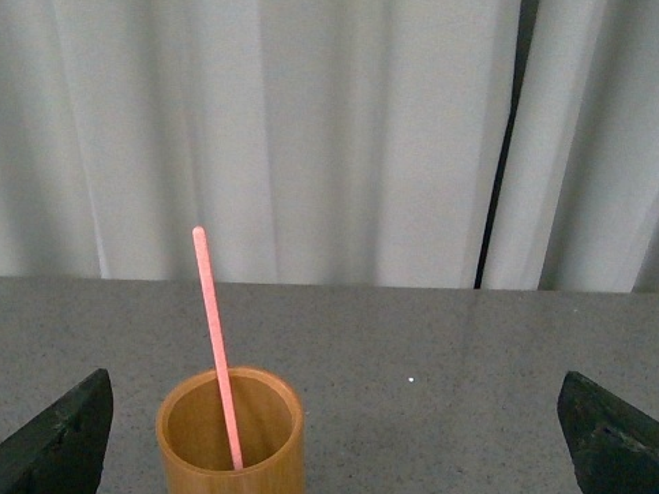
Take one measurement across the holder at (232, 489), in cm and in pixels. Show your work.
Actual size ≈ 7.4 cm
Opposite edges: (166, 476), (304, 475)
Size in the image = √((304 - 166)² + (476 - 475)²) = 138 px
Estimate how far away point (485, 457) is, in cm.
42.7
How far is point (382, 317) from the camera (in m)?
0.593
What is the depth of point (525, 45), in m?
0.537
